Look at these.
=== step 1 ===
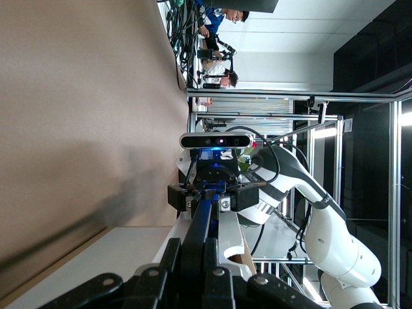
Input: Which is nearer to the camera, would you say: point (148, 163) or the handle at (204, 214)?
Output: It's the handle at (204, 214).
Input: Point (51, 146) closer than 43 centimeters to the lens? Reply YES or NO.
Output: YES
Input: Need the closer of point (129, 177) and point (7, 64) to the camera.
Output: Closer: point (7, 64)
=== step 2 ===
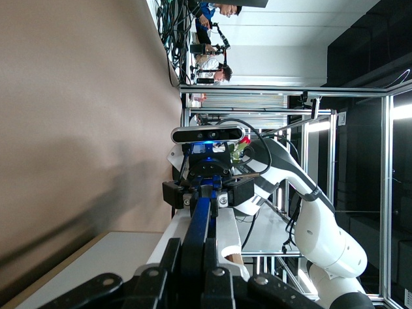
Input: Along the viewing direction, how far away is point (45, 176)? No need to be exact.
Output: The depth is 28 centimeters.
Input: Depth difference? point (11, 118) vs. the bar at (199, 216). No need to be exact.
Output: I'd say 5 centimeters.
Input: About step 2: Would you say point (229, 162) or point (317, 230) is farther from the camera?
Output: Point (317, 230) sits farther back.
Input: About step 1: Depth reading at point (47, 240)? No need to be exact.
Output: I'd say 27 centimeters.
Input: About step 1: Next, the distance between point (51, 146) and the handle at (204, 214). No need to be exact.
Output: The distance is about 20 centimeters.
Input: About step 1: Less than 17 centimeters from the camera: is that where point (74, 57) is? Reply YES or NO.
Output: NO
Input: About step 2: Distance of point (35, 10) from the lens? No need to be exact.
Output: Close to 26 centimeters.
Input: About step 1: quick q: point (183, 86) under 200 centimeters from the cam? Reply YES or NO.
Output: YES
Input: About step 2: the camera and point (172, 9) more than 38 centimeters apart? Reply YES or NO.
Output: YES
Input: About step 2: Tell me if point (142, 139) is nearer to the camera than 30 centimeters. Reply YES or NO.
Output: NO
